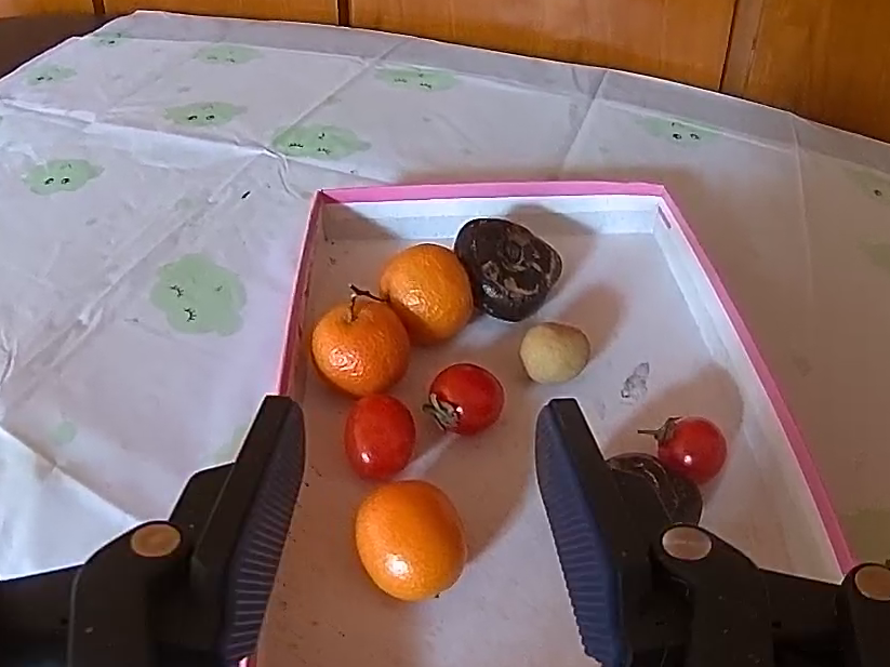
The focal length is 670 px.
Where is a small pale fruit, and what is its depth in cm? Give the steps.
Pixel: (557, 350)
Edges: (520, 352), (590, 352)
Size in pixels = 590 - 520 = 70 px
True size ≈ 2.9 cm
Distance from the camera = focal length * true size / size in pixels = 670 * 2.9 / 70 = 27.8 cm
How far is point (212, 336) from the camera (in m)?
0.300
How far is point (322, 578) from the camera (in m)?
0.203
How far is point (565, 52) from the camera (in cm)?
58.6
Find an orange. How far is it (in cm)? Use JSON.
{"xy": [412, 550], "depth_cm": 18.3}
